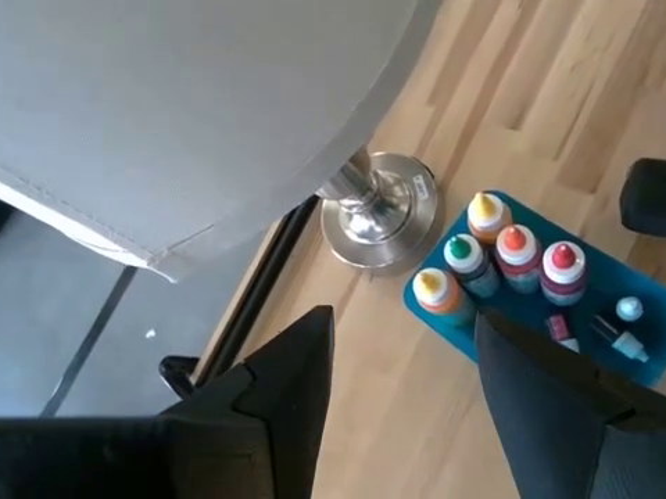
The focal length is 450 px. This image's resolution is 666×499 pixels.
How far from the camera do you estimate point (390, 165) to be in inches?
18.22

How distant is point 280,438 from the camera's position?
6.3 centimetres

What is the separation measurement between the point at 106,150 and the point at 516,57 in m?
0.462

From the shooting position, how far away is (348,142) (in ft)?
0.571

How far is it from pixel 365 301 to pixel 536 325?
16.9cm

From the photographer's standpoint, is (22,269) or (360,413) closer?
(360,413)

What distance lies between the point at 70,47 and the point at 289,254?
16.03 inches

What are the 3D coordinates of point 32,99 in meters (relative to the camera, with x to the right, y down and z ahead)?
(-0.085, -0.043, 0.134)

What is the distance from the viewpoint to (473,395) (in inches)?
15.38

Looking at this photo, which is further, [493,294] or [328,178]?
[493,294]

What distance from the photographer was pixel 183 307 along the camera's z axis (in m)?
1.707

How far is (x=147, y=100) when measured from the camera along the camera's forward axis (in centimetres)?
14.3

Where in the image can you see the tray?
(661,326)

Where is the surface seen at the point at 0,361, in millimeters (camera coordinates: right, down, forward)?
(-1446, 490, 2075)

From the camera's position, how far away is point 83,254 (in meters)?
2.063

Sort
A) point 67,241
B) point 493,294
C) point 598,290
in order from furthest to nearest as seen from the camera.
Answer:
point 67,241 > point 493,294 > point 598,290

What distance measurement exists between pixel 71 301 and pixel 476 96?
2010 mm

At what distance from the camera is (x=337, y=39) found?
152 millimetres
